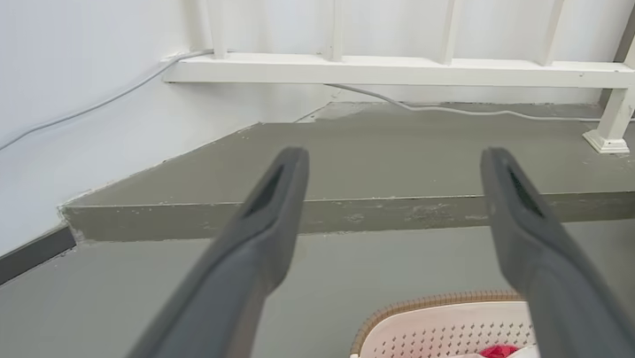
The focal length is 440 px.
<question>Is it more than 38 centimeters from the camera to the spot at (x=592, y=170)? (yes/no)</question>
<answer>yes</answer>
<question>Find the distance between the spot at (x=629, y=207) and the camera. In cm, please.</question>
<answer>Around 75.4 centimeters.</answer>
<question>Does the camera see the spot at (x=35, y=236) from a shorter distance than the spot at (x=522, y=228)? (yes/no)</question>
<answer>no</answer>
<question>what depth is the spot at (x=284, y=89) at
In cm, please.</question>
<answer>92.7 centimeters, roughly.</answer>
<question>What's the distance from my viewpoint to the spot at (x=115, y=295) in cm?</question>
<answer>Somewhere near 68.6 centimeters.</answer>
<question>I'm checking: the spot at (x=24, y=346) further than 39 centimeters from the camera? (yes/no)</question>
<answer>yes</answer>
